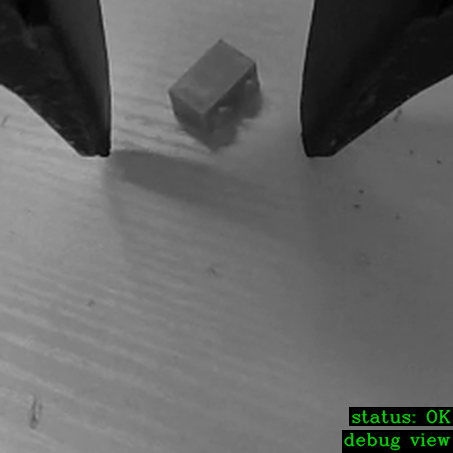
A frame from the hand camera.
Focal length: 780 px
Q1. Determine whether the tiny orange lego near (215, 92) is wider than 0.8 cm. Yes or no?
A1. yes

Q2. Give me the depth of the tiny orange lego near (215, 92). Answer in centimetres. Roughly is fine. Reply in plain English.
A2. The distance between the lens and the tiny orange lego near (215, 92) is 15 cm.

